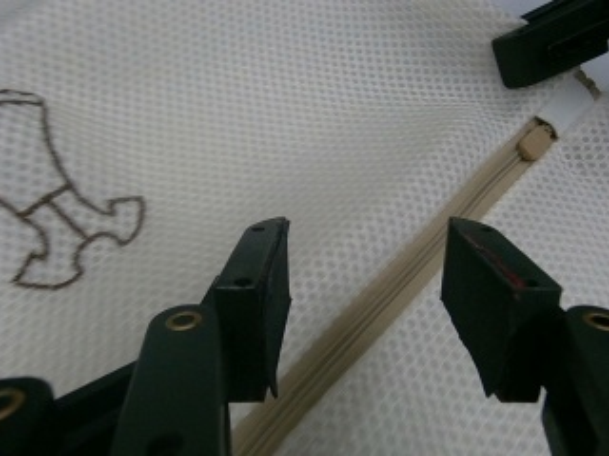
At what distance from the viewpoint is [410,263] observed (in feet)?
0.510

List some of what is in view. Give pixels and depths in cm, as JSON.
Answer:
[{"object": "brown outline emblem", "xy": [39, 204], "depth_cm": 15.3}, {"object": "small tan stop", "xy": [535, 143], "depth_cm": 18.7}, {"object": "tan zipper", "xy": [400, 293], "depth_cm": 14.6}]

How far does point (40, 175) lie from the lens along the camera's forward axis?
0.512ft

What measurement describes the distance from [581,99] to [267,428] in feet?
0.682

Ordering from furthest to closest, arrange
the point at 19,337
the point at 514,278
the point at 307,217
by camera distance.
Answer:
the point at 307,217 → the point at 19,337 → the point at 514,278

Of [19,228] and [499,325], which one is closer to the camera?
[499,325]

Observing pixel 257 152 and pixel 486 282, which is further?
pixel 257 152

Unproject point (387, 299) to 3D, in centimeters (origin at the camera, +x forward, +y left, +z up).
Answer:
(14.5, -3.0, -2.5)

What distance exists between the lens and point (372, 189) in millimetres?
170

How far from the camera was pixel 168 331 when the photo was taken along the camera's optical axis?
0.069 m

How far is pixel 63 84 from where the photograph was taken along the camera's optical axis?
7.02 inches

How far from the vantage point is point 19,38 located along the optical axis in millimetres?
175

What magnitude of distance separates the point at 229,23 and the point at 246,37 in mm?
10

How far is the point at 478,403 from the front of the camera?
12.2 centimetres

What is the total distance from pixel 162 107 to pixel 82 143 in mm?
37

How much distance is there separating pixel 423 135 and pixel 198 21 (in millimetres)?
119

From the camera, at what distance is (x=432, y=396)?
12.2 centimetres

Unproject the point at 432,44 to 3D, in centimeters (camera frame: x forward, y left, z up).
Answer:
(20.1, -6.4, 9.1)
